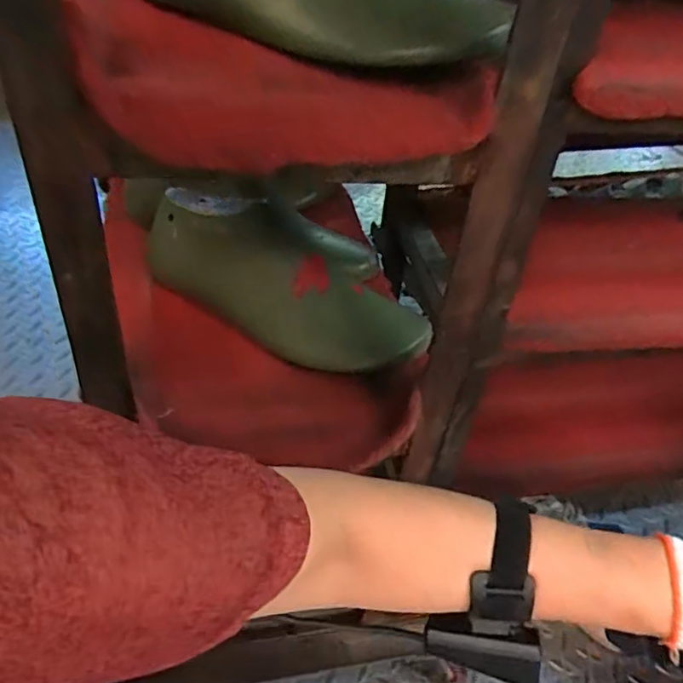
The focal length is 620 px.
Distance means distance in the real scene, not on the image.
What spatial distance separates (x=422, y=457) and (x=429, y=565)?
13.2 cm

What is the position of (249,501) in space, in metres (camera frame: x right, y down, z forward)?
(-0.044, 0.077, 0.299)

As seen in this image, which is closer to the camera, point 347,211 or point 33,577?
point 33,577

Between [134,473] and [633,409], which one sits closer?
[134,473]

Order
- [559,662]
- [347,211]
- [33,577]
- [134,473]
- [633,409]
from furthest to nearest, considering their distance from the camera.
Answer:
[633,409]
[559,662]
[347,211]
[134,473]
[33,577]

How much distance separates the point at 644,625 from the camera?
341mm

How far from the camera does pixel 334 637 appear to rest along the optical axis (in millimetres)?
615

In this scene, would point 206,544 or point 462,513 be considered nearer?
point 206,544

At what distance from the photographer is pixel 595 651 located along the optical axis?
2.472ft

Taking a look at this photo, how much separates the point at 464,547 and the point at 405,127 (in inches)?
9.00

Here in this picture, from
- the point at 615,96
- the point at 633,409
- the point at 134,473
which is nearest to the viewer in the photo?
the point at 134,473

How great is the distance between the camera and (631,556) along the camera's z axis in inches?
13.95

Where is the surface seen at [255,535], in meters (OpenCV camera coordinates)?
(-0.041, 0.091, 0.289)

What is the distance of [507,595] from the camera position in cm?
35.1

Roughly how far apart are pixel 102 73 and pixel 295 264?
235 mm

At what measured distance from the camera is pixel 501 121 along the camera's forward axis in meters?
0.30

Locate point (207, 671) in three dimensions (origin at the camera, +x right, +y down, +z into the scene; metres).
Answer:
(-0.131, 0.322, 0.600)

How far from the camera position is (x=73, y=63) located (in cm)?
24.5

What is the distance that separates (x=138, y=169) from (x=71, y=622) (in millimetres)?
184

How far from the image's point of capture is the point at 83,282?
0.30 meters

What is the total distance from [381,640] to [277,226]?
42.6cm

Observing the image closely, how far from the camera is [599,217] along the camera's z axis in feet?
2.62

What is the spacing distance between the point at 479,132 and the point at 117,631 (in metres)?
0.27
